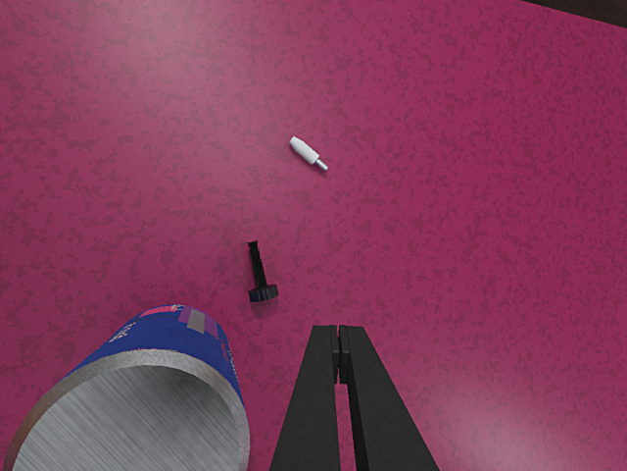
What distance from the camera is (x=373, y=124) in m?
0.264

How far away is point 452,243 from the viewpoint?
282 mm

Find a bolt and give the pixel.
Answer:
(261, 280)

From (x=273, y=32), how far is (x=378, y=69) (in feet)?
0.283

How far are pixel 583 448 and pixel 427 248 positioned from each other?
10.03 inches

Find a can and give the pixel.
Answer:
(142, 403)

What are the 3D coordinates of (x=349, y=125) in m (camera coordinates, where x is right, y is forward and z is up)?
(0.028, 0.257, 0.085)

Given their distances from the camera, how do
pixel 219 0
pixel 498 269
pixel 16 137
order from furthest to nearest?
1. pixel 498 269
2. pixel 219 0
3. pixel 16 137

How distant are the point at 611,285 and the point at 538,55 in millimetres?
241

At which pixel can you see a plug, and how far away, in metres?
[308, 153], 0.237 metres

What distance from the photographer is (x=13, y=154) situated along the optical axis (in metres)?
0.192

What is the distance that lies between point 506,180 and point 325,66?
0.190m

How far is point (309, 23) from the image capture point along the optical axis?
0.824 feet

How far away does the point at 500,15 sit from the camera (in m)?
0.310

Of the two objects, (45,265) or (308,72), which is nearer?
(45,265)

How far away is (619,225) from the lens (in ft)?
1.137

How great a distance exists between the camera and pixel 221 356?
0.145 meters

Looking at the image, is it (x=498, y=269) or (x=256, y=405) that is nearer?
(x=256, y=405)

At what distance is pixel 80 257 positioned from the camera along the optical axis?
0.654 feet

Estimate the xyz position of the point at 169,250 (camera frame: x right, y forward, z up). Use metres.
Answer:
(-0.092, 0.215, -0.010)
